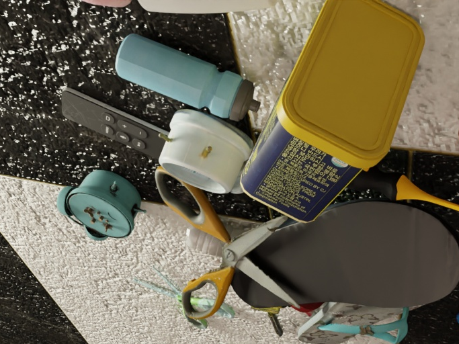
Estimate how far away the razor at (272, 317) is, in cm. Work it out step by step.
Edges: (252, 306), (280, 336)
Real size parallel to the image plane ≈ 5.9 cm
Size in the image = √((280 − 252)² + (336 − 306)²) = 41 px
Focal length ≈ 620 px
Distance from the camera = focal length × real size / size in the image = 620 × 5.9 / 41 = 89.2 cm
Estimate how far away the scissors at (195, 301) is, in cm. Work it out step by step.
Edges: (133, 278), (234, 315)
Real size parallel to the image plane ≈ 16.6 cm
Size in the image = √((234 − 133)² + (315 − 278)²) = 108 px
Distance from the camera = focal length × real size / size in the image = 620 × 16.6 / 108 = 95.3 cm
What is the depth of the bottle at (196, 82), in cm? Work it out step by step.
Edges: (117, 51), (258, 108)
Real size parallel to the image plane ≈ 13.4 cm
Size in the image = √((258 − 117)² + (108 − 51)²) = 152 px
Distance from the camera = focal length × real size / size in the image = 620 × 13.4 / 152 = 54.7 cm
